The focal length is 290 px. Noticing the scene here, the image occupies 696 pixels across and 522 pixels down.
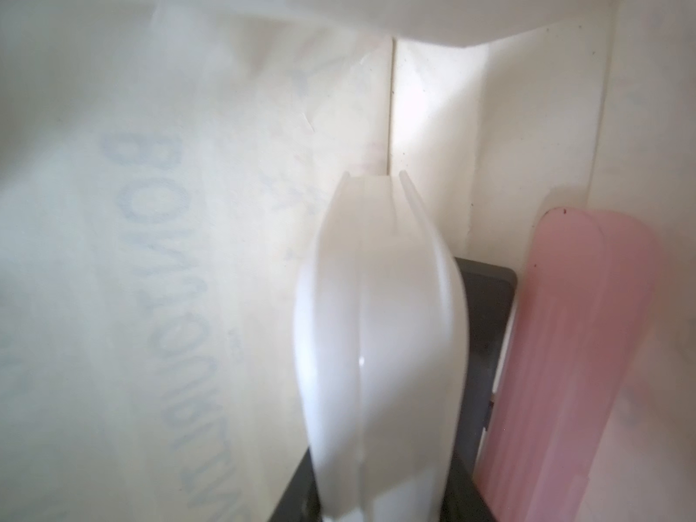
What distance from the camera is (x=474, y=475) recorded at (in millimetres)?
170

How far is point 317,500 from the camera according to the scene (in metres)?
0.070

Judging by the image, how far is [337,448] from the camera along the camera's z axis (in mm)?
62

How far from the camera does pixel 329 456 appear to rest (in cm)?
6.3

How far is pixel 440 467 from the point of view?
0.217 feet

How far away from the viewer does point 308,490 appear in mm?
68
